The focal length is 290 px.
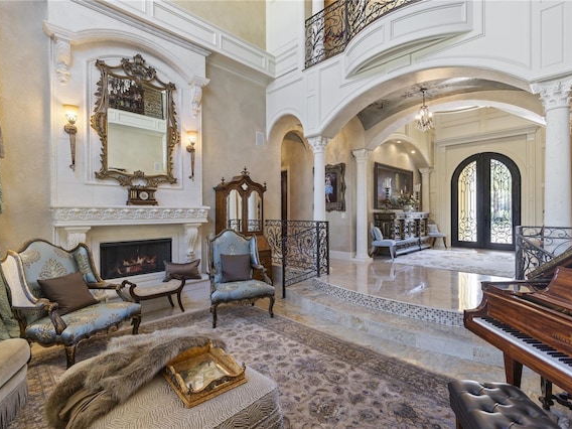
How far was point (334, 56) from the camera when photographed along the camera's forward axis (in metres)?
5.07

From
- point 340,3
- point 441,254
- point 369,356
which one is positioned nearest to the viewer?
point 369,356

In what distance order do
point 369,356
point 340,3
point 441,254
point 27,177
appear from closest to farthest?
point 369,356 → point 27,177 → point 340,3 → point 441,254

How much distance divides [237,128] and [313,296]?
3707 mm

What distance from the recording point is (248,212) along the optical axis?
18.8ft

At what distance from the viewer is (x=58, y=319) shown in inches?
106

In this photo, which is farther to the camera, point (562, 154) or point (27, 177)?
point (27, 177)

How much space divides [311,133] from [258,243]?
7.55ft

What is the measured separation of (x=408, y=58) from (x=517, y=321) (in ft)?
12.4

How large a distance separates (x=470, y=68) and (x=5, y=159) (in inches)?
235

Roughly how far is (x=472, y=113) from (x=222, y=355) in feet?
31.7

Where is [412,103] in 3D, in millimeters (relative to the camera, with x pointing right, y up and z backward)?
(2701, 2370, -6049)

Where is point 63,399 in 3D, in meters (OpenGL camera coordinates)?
(-1.16, -0.97, -1.58)

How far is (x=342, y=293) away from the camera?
423 centimetres

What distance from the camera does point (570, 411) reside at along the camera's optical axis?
194 cm

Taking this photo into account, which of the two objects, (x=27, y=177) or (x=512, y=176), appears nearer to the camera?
(x=27, y=177)

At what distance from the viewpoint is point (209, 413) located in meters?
1.45

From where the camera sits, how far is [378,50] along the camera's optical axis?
4.02 meters

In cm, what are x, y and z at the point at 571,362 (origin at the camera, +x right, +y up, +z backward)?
(127, -66, -123)

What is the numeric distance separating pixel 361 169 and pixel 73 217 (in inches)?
223

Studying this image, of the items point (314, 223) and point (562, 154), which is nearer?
point (562, 154)

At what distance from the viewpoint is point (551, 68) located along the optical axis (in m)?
3.03

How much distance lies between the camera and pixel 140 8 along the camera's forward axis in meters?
4.66
